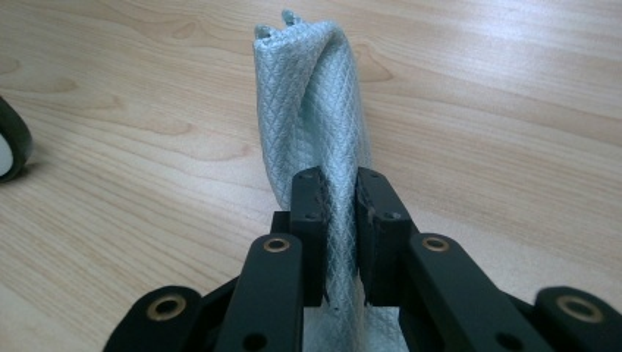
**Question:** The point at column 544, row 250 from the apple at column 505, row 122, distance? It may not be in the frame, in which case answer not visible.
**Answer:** not visible

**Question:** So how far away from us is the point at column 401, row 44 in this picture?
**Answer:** 6.3 inches

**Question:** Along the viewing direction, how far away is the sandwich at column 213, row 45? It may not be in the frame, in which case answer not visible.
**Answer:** not visible

